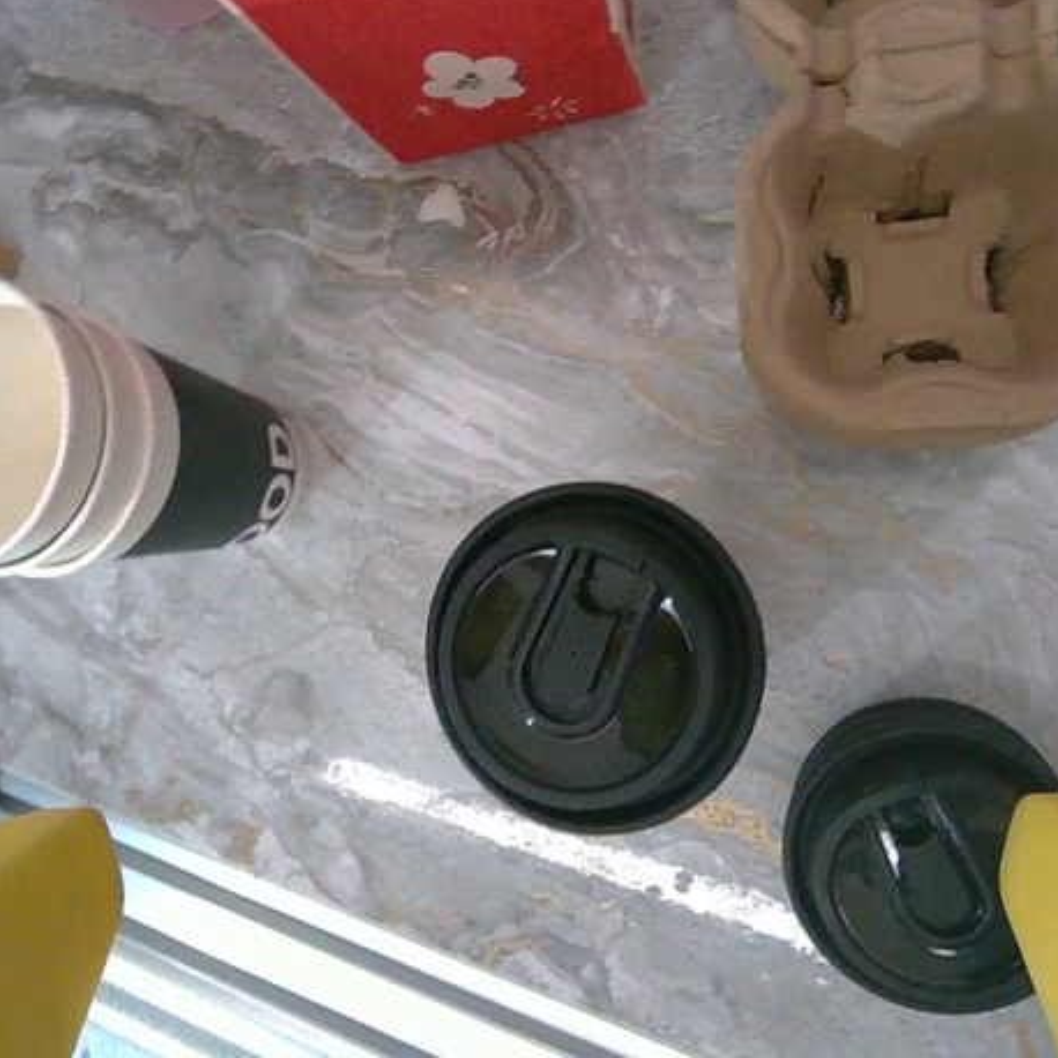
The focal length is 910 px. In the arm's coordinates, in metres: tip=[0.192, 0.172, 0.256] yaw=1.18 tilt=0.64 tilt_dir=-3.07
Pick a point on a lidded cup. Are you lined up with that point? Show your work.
Lidded cup: at (594, 654)
Where the gripper would land if lowered vertically: (732, 713)
Error right in the image ≈ -0.031 m
Error up in the image ≈ 0.014 m
Image right, in the arm's axes = (cos(yaw), sin(yaw)) = (cos(1.18), sin(1.18)) = (0.381, 0.925)
Image up, in the arm's axes = (-sin(yaw), cos(yaw)) = (-0.925, 0.381)
Move = error right × image right + error up × image up = -0.031 × (0.381, 0.925) + 0.014 × (-0.925, 0.381) = (-0.025, -0.023) m
New position = tip + move = (0.192, 0.172) + (-0.025, -0.023) = (0.167, 0.149) m
Distance to move = √((-0.025)² + (-0.023)²) = 0.034 m
Lined up (within 0.02 m)? 0.034 ≥ 0.02, so no
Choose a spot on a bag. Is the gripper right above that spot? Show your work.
Bag: at (437, 19)
Where the gripper would land if lowered vertically: (732, 713)
Error right in the image ≈ -0.085 m
Error up in the image ≈ 0.211 m
Image right, in the arm's axes = (cos(yaw), sin(yaw)) = (cos(1.18), sin(1.18)) = (0.381, 0.925)
Image up, in the arm's axes = (-sin(yaw), cos(yaw)) = (-0.925, 0.381)
Move = error right × image right + error up × image up = -0.085 × (0.381, 0.925) + 0.211 × (-0.925, 0.381) = (-0.228, 0.002) m
New position = tip + move = (0.192, 0.172) + (-0.228, 0.002) = (-0.036, 0.174) m
Distance to move = √((-0.228)² + 0.002²) = 0.228 m
Lined up (within 0.02 m)? 0.228 ≥ 0.02, so no
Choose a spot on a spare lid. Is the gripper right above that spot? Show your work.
Spare lid: at (920, 853)
Where the gripper would land if lowered vertically: (732, 713)
Error right in the image ≈ 0.043 m
Error up in the image ≈ -0.047 m
Image right, in the arm's axes = (cos(yaw), sin(yaw)) = (cos(1.18), sin(1.18)) = (0.381, 0.925)
Image up, in the arm's axes = (-sin(yaw), cos(yaw)) = (-0.925, 0.381)
Move = error right × image right + error up × image up = 0.043 × (0.381, 0.925) + (-0.047) × (-0.925, 0.381) = (0.060, 0.022) m
New position = tip + move = (0.192, 0.172) + (0.060, 0.022) = (0.252, 0.194) m
Distance to move = √(0.060² + 0.022²) = 0.064 m
Lined up (within 0.02 m)? 0.064 ≥ 0.02, so no
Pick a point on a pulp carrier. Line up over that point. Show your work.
Pulp carrier: at (943, 227)
Where the gripper would land if lowered vertically: (732, 713)
Error right in the image ≈ 0.063 m
Error up in the image ≈ 0.144 m
Image right, in the arm's axes = (cos(yaw), sin(yaw)) = (cos(1.18), sin(1.18)) = (0.381, 0.925)
Image up, in the arm's axes = (-sin(yaw), cos(yaw)) = (-0.925, 0.381)
Move = error right × image right + error up × image up = 0.063 × (0.381, 0.925) + 0.144 × (-0.925, 0.381) = (-0.109, 0.113) m
New position = tip + move = (0.192, 0.172) + (-0.109, 0.113) = (0.083, 0.285) m
Distance to move = √((-0.109)² + 0.113²) = 0.157 m
Lined up before moving (within 0.02 m)? 0.157 ≥ 0.02, so no
